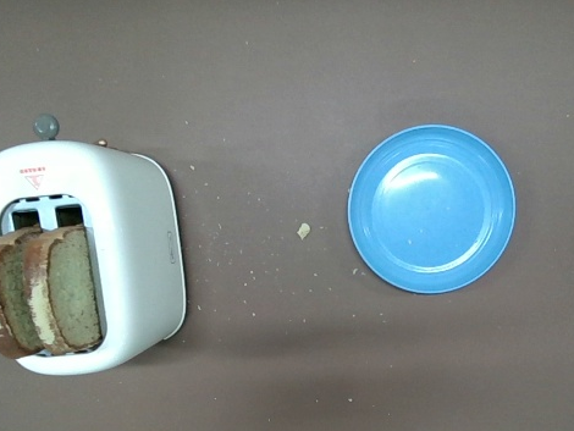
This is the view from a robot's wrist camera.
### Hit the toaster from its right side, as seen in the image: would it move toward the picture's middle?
No

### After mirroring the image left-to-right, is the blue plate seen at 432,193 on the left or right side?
Left

